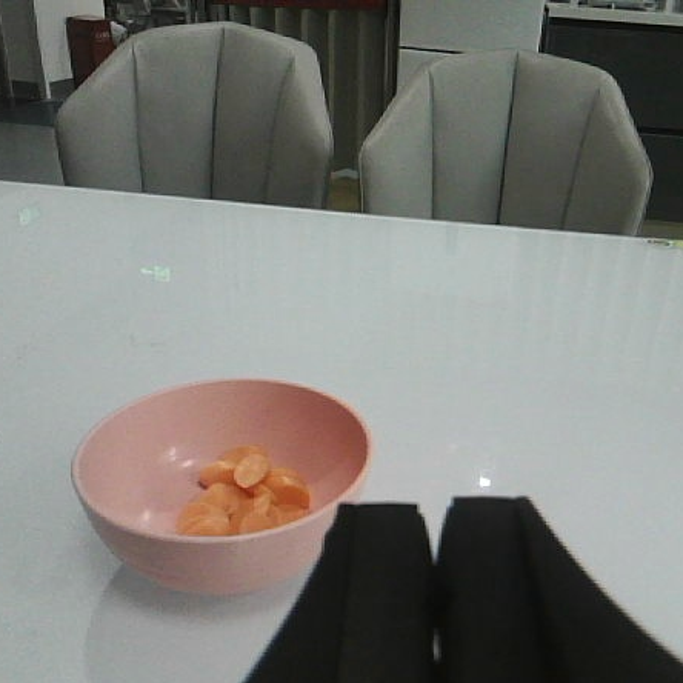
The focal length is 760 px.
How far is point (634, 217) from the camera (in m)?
1.198
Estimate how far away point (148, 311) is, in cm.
63.1
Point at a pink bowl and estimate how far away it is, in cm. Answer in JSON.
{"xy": [139, 460], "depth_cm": 39.0}
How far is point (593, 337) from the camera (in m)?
0.643
